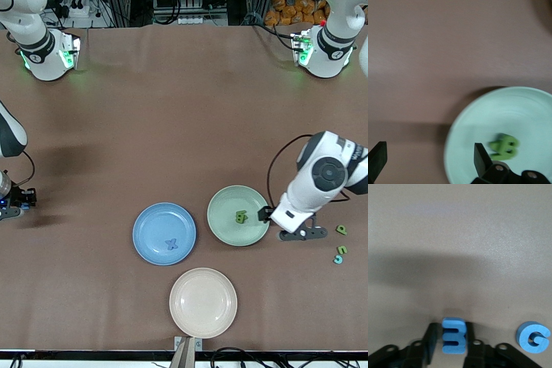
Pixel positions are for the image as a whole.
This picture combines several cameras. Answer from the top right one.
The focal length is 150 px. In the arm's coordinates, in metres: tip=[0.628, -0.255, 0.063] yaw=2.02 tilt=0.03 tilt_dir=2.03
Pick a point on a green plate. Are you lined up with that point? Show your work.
Green plate: pixel (531, 111)
Spot straight below the gripper: (432, 129)
Gap right in the image ≈ 0.149 m
Gap up in the image ≈ 0.027 m
Image right, in the arm's axes = (cos(yaw), sin(yaw)) = (cos(2.02), sin(2.02)) = (-0.434, 0.901)
Image up, in the arm's axes = (-sin(yaw), cos(yaw)) = (-0.901, -0.434)
Move = gap right * image right + gap up * image up = 0.149 * (-0.434, 0.901) + 0.027 * (-0.901, -0.434) = (-0.089, 0.123) m
Goal = tip + move = (0.628, -0.255) + (-0.089, 0.123) = (0.539, -0.132) m
Length of the move = sqrt((-0.089)^2 + 0.123^2) = 0.152 m
Lined up (within 0.02 m)? 0.152 >= 0.02, so no
